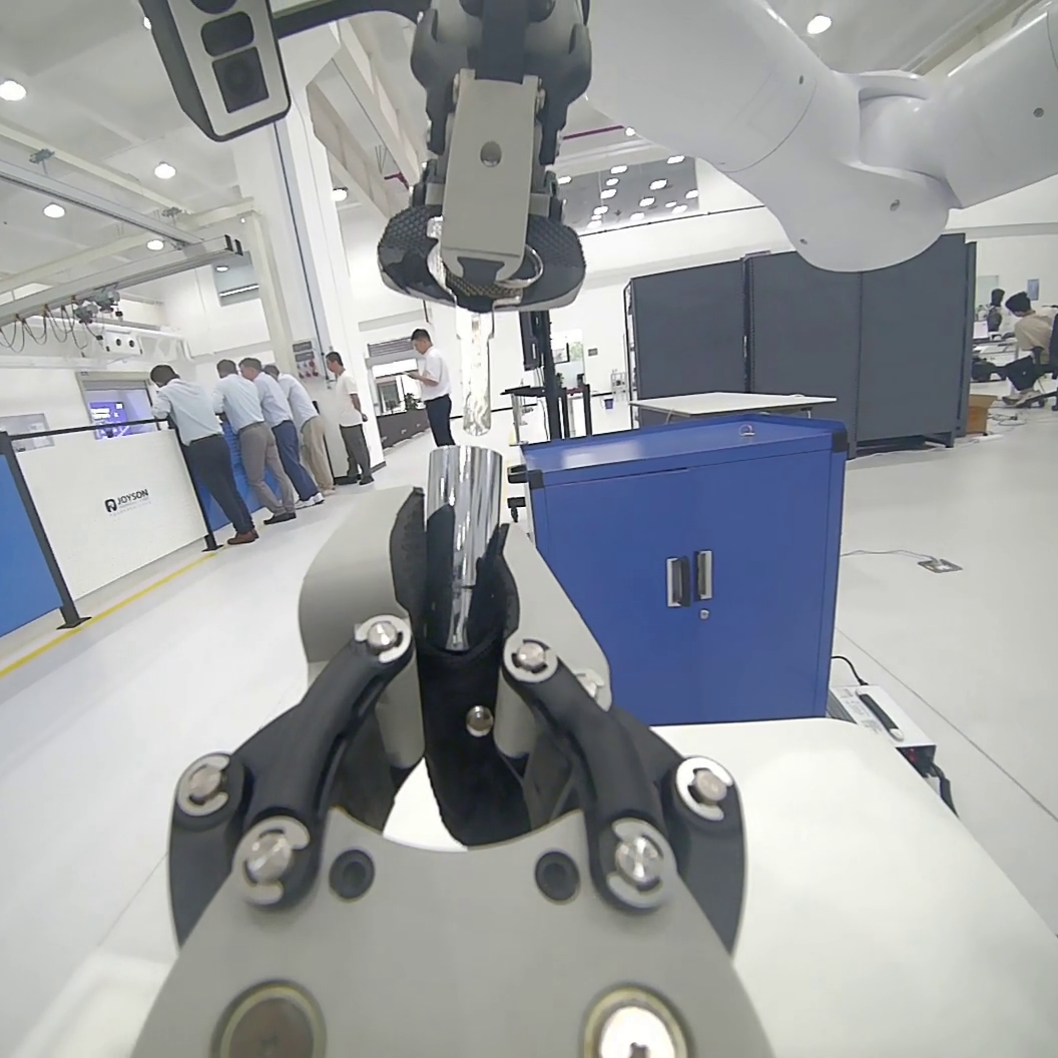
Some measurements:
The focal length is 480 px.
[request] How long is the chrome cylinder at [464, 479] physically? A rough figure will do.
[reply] 5 centimeters.
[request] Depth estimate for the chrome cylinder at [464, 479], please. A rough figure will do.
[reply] 11 centimeters, roughly.
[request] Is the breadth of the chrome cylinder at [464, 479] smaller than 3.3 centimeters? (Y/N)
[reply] Y.
